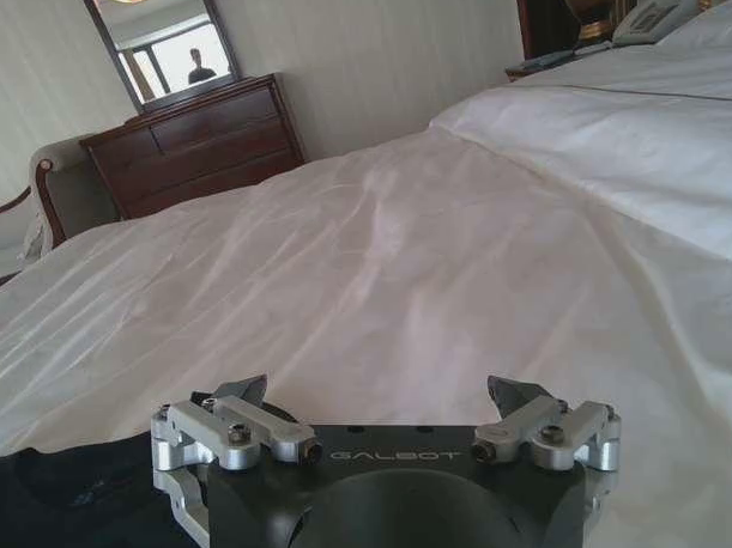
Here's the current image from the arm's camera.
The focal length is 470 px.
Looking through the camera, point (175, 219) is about 44 inches away.
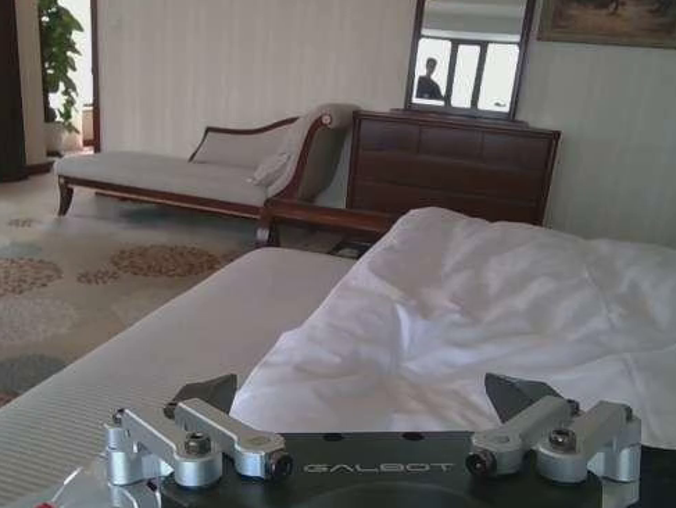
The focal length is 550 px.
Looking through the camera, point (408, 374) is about 30 inches away.
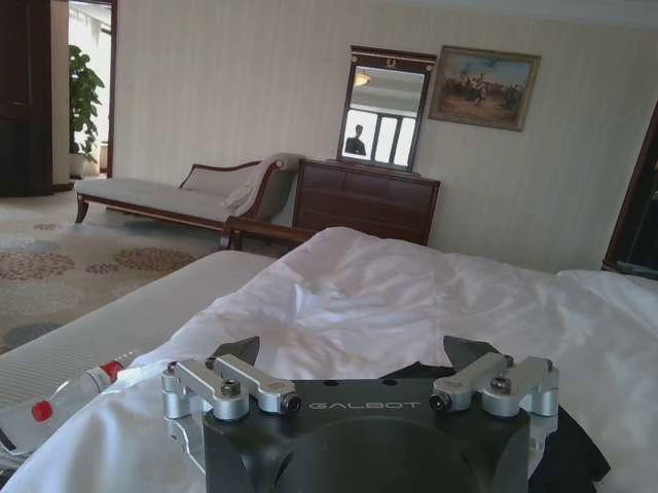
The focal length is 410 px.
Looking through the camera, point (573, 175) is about 133 inches away.
